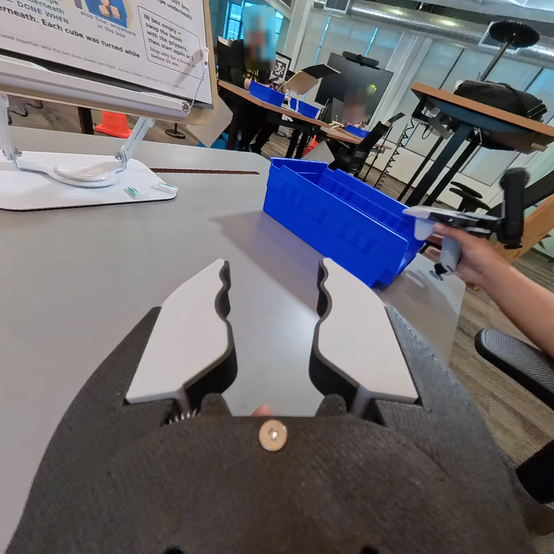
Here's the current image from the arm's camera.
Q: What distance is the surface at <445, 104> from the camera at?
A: Around 1311 mm
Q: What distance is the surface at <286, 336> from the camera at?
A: Around 258 mm
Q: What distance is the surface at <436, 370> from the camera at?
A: Around 68 mm
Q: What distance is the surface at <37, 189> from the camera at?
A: Around 301 mm
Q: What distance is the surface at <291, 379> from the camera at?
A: Around 222 mm
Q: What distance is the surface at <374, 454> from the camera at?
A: Around 47 mm
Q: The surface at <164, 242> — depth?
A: Around 310 mm
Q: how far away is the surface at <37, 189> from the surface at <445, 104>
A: Around 1829 mm
